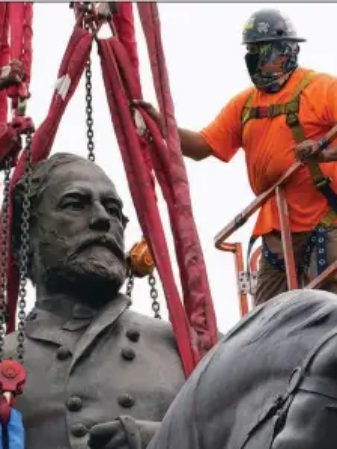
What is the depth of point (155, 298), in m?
14.145
